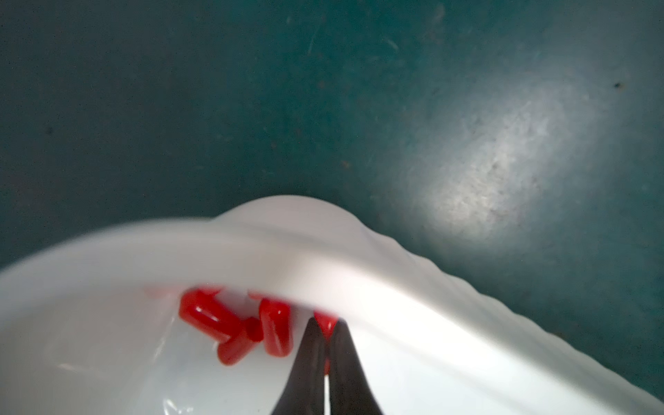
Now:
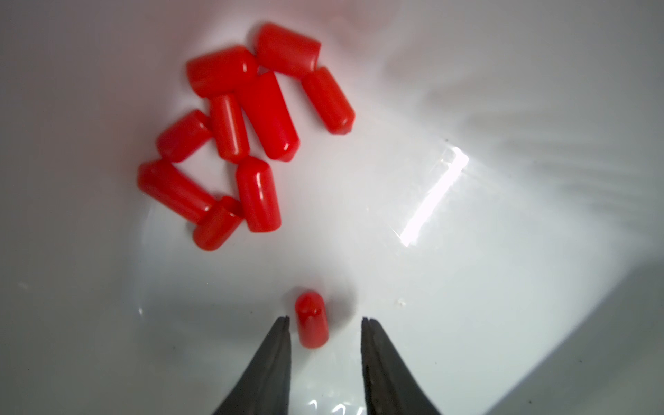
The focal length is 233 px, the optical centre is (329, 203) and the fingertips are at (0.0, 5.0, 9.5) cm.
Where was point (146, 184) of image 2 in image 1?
[186, 313]
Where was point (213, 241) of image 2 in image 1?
[232, 358]
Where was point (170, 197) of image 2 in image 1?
[204, 324]
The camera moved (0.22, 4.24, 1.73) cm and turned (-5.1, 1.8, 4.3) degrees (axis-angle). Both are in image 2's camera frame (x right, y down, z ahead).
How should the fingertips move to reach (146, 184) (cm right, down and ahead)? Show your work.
Same point in image 1: (186, 313)
Lens distortion: small
With the camera's turn undone = (186, 313) rotated by (5.1, -1.8, -4.3) degrees = (189, 301)
Parallax in y = 301 - 184 = 117 px
Pixels from centre = 301 - 203 = 98 px
Depth = (focal length * move down - pixels from centre * move ahead) / parallax = (233 * 4.24 - 98 * 1.73) / 117 = (987.92 - 169.54) / 117 = 818.38 / 117 = 7.0 cm
Right of the camera = (x - centre x) * depth / focal length = (146 - 329) * 7.0 / 233 = -5.5 cm
Down from the camera = (y - centre y) * depth / focal length = (184 - 203) * 7.0 / 233 = -0.6 cm
From the fingertips = (right, down, depth) - fingertips = (-5.5, -0.6, 7.0) - (0.0, 5.0, 9.5) = (-5.5, -5.6, -2.5) cm
Would the fingertips close on that exact spot? no
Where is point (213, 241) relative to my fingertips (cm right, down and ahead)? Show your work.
Same point in image 1: (232, 358)
Lens distortion: small, but non-square pixels can throw off triangulation
Depth by eye ≈ 8.4 cm
Right of the camera = (x - centre x) * depth / focal length = (213 - 329) * 8.4 / 233 = -4.2 cm
Down from the camera = (y - centre y) * depth / focal length = (241 - 203) * 8.4 / 233 = 1.4 cm
From the fingertips = (right, down, depth) - fingertips = (-4.2, 1.4, 8.4) - (0.0, 5.0, 9.5) = (-4.2, -3.6, -1.1) cm
Would the fingertips close on that exact spot? no
